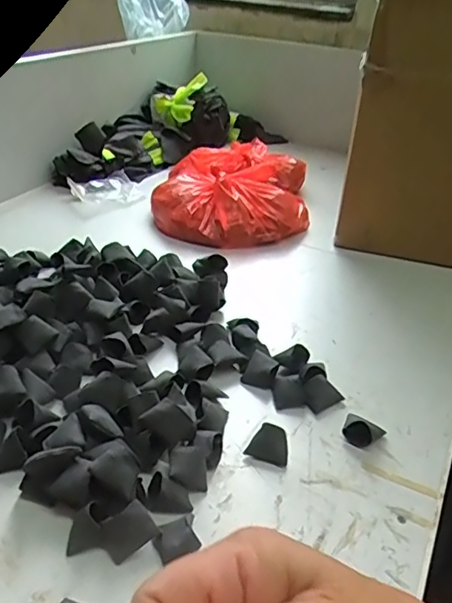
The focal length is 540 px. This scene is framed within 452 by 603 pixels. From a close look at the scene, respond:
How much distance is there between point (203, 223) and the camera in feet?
3.166

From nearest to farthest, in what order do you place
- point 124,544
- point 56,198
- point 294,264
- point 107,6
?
point 124,544
point 294,264
point 56,198
point 107,6

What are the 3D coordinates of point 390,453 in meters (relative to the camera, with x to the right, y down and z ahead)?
(0.177, 0.164, 0.582)

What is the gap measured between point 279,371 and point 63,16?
155.4 cm

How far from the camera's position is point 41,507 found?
497mm

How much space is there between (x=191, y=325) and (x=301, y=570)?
1.776 ft

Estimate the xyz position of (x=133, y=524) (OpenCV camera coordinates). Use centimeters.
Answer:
(-7.9, 19.1, 46.5)

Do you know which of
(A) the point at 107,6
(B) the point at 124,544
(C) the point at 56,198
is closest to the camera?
(B) the point at 124,544

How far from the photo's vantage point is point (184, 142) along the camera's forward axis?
1309 mm

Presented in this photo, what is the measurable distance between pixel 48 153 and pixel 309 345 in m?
0.726

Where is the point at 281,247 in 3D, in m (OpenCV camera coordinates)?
(0.101, -0.099, 0.993)

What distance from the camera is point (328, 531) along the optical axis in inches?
19.57

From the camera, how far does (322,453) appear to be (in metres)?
0.573

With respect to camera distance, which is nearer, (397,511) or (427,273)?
(397,511)

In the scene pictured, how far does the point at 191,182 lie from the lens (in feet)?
3.310

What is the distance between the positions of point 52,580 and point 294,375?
0.327 m

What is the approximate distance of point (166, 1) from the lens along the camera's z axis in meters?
1.357

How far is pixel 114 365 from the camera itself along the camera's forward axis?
0.603 meters

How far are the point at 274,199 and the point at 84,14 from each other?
3.761ft

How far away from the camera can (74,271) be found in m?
0.742

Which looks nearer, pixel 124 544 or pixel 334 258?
pixel 124 544

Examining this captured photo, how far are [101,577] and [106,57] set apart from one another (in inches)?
42.86

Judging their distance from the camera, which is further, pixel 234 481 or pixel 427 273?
pixel 427 273
